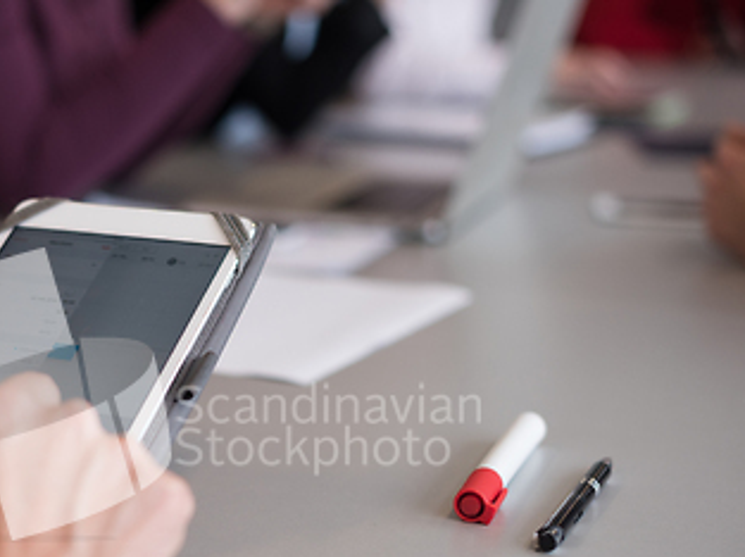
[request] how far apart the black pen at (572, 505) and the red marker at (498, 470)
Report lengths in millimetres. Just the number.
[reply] 61
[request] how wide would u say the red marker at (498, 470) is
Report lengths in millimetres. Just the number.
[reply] 22
